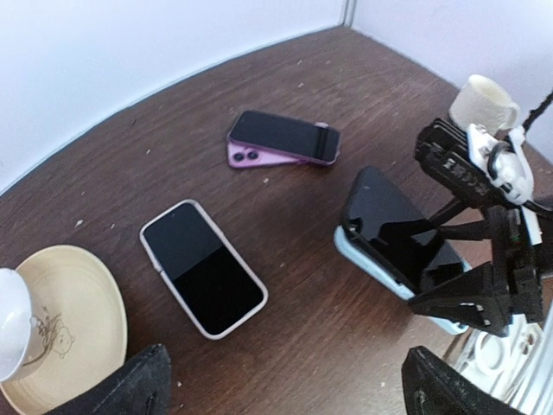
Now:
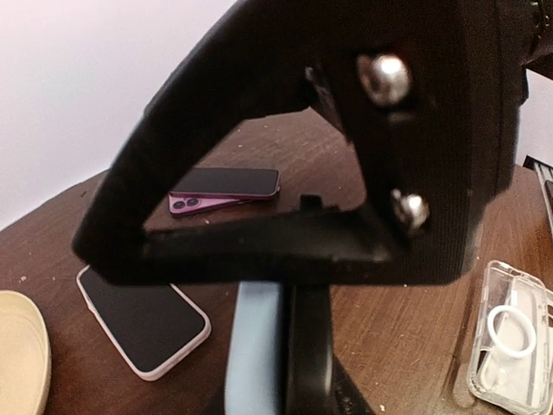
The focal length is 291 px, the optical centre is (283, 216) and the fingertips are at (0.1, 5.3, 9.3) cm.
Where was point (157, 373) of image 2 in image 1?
[222, 336]
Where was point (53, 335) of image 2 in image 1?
[120, 288]
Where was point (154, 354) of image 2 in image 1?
[220, 318]
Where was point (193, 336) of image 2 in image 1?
[254, 305]
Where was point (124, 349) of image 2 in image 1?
[191, 309]
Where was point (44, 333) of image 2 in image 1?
[114, 288]
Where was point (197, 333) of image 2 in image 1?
[258, 302]
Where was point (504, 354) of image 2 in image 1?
[478, 369]
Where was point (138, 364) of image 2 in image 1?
[206, 326]
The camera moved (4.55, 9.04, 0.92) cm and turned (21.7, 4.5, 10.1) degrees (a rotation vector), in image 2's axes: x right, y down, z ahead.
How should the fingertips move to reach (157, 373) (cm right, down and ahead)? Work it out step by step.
Match in image 1: (222, 336)
Lens distortion: too large to triangulate
Depth ≈ 17.9 cm
Right of the camera ≈ -9.3 cm
Down from the camera ≈ 11.5 cm
Offset = (right, down, depth) - fingertips = (-9.3, 11.5, 17.9) - (0.1, 5.3, 9.3) = (-9.4, 6.2, 8.6) cm
Between the fingers? no
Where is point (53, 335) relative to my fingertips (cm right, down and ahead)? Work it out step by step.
Match in image 1: (120, 288)
Lens distortion: too large to triangulate
Depth ≈ 20.0 cm
Right of the camera ≈ -21.8 cm
Down from the camera ≈ 11.2 cm
Offset = (right, down, depth) - fingertips = (-21.8, 11.2, 20.0) - (0.1, 5.3, 9.3) = (-21.9, 5.9, 10.7) cm
Between the fingers? no
